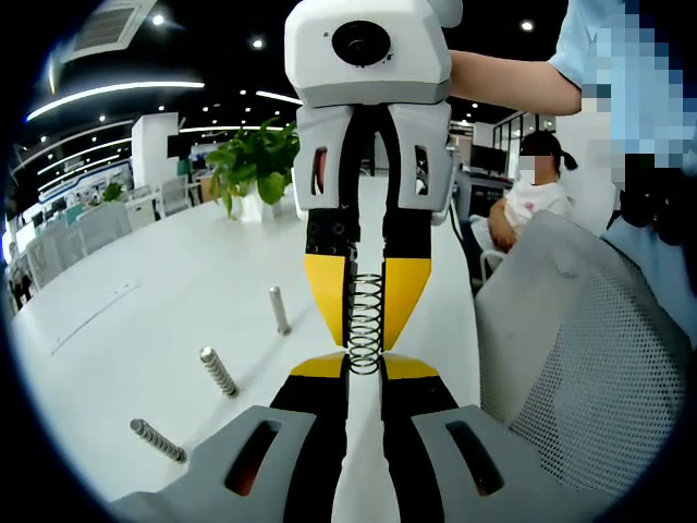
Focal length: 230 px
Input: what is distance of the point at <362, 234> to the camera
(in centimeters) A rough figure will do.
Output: The camera is 53 cm from the point at <362, 234>.
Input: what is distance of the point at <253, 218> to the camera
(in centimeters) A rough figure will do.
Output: The camera is 63 cm from the point at <253, 218>.
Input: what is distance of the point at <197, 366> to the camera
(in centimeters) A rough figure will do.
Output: The camera is 18 cm from the point at <197, 366>.
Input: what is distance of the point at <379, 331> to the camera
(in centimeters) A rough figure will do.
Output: The camera is 11 cm from the point at <379, 331>.
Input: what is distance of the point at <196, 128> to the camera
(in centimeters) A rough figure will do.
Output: The camera is 406 cm from the point at <196, 128>.
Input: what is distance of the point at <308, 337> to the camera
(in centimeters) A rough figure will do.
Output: The camera is 24 cm from the point at <308, 337>.
